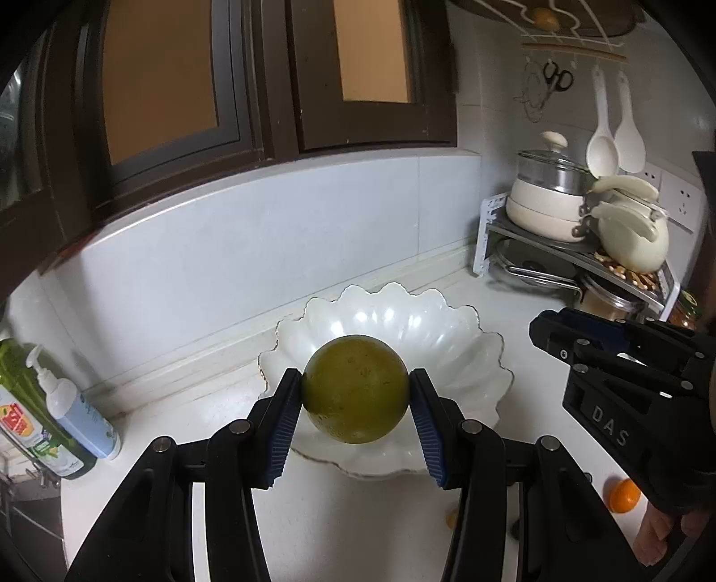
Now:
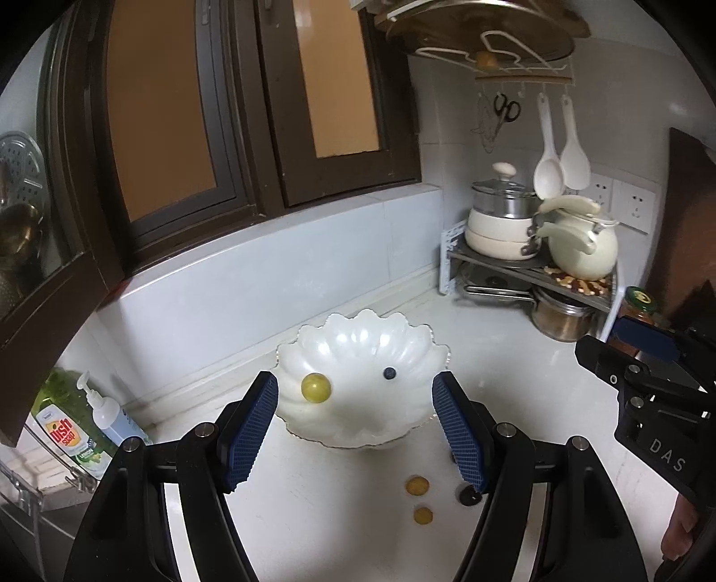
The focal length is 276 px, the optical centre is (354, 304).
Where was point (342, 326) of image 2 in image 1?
[362, 302]
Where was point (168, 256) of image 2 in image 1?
[148, 202]
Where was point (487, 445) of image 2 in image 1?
on the gripper
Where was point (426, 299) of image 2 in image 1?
[456, 279]
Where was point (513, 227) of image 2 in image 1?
[564, 203]
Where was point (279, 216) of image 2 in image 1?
[290, 161]
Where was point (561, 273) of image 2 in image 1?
[613, 262]
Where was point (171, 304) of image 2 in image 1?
[143, 261]
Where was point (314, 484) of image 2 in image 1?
[321, 512]
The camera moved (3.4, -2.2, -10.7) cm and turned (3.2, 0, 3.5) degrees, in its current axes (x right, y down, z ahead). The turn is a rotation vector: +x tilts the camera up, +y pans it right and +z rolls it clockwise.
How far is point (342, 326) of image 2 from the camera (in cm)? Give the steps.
Match in image 1: (362, 302)
Lens distortion: small
Without the rotation = (362, 302) rotated by (-3.2, 0, -3.5) degrees = (362, 317)
Shift in x = 362 − 342 = 20 px
Pixels from centre = 362 − 354 = 8 px
Depth = (focal length × move right − pixels from centre × move ahead) / shift = (276 × 3.4 − 8 × (-10.7)) / 20 = (938.4 − (-85.6)) / 20 = 1024 / 20 = 51.2 cm
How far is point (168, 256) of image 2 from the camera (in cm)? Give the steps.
Match in image 1: (148, 202)
Lens distortion: too large to triangulate
Depth ≈ 38.7 cm
